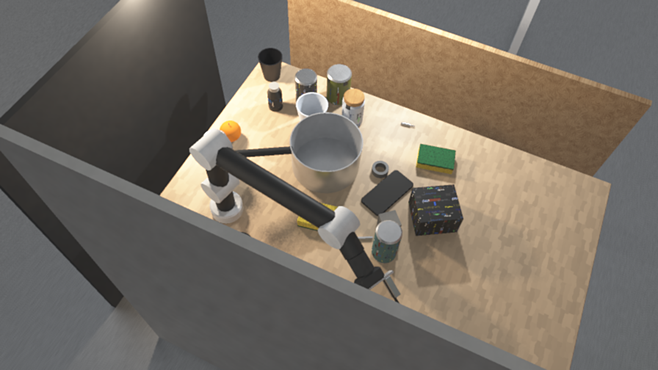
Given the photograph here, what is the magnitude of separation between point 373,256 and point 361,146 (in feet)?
0.98

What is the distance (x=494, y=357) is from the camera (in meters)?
0.71

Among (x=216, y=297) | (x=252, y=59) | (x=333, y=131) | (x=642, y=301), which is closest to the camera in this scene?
(x=216, y=297)

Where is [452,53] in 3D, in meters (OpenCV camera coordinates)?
(0.387, -0.412, 1.686)

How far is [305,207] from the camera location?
1199 mm

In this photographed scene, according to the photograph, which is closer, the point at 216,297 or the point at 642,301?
the point at 216,297

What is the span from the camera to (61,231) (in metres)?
1.50

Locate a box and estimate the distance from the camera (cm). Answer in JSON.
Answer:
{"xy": [435, 210], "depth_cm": 140.3}

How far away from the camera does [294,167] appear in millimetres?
1491

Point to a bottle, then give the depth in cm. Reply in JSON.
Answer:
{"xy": [275, 97], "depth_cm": 160.4}

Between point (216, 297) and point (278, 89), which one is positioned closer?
point (216, 297)

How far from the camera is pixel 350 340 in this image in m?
0.91

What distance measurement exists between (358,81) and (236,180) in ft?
2.64

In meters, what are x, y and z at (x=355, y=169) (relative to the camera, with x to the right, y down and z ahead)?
(0.072, -0.041, 1.481)

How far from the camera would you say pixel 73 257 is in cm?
159.4

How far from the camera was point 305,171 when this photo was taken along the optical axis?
1.44 m

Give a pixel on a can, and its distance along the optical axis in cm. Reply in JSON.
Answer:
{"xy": [386, 241], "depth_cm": 130.4}

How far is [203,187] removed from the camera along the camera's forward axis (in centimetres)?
134.7

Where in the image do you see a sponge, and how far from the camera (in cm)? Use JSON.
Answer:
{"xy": [435, 158], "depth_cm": 154.8}

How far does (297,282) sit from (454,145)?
953 millimetres

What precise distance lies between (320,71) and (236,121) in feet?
1.71
